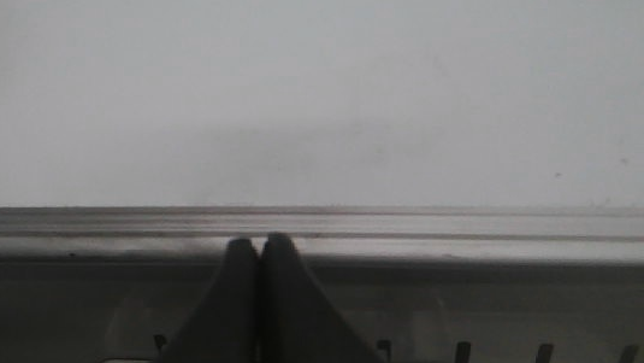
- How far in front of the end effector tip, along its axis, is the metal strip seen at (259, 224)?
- 0.084m
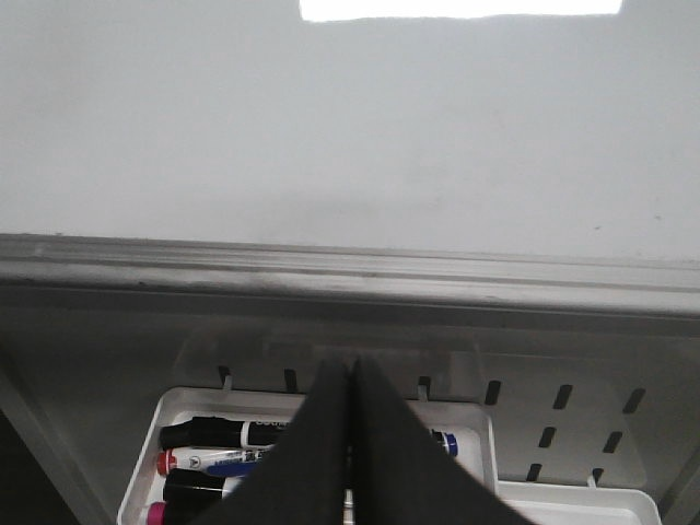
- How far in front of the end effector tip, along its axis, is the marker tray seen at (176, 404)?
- 0.183m
